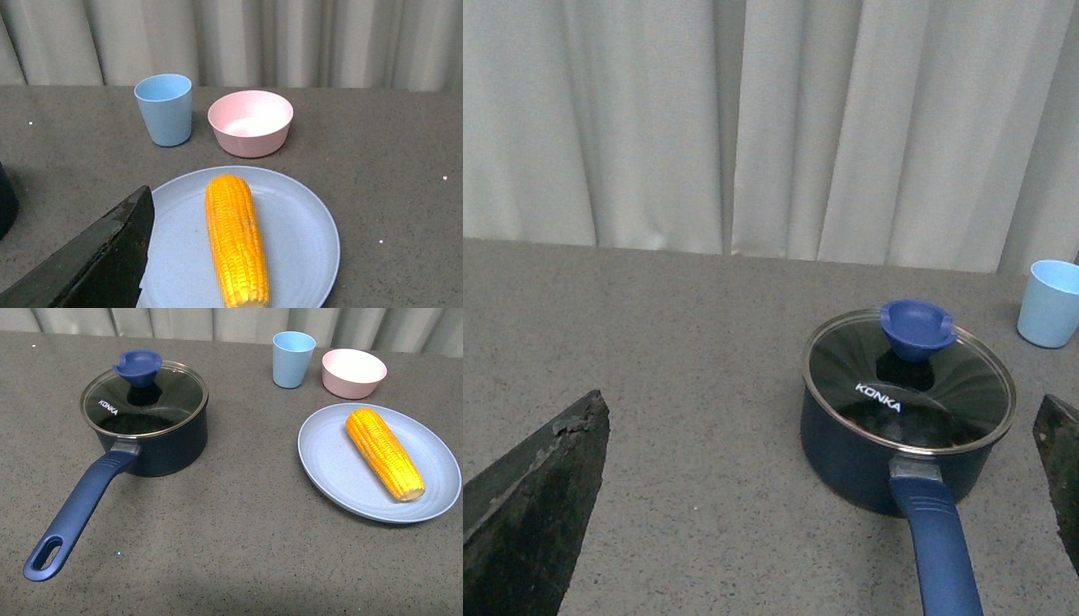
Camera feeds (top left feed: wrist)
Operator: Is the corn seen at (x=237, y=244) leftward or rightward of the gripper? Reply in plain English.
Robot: Relative to my fingers, the corn seen at (x=237, y=244) is on my left.
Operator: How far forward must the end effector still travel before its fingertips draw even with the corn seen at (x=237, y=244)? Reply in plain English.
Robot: Looking down the gripper's axis, the fingertips are behind the corn seen at (x=237, y=244) by 186mm.
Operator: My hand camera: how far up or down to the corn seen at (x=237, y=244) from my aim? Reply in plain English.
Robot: The TCP, moving up or down in the tool frame to center on the corn seen at (x=237, y=244), needs to go 231mm down.
